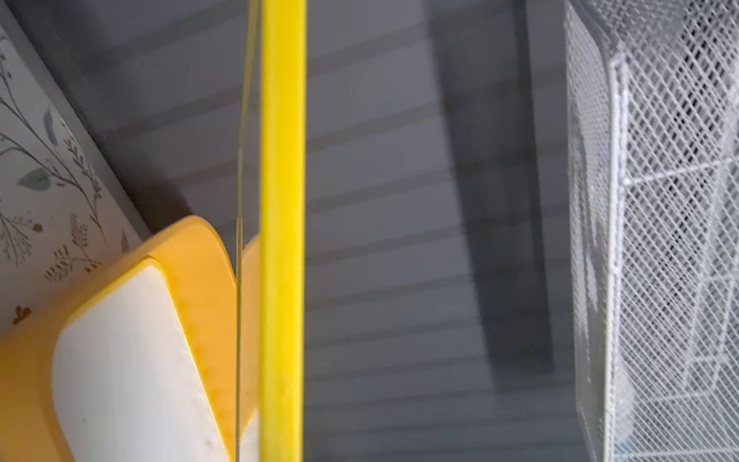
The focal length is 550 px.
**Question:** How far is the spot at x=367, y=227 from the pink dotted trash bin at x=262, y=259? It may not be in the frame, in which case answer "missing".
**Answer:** missing

**Question:** How far does the spot at x=42, y=392 lie from the point of view of this shot?
**Answer:** 24.4 centimetres

**Question:** is the spot at x=274, y=417 further away than 4 centimetres from cam
**Answer:** yes

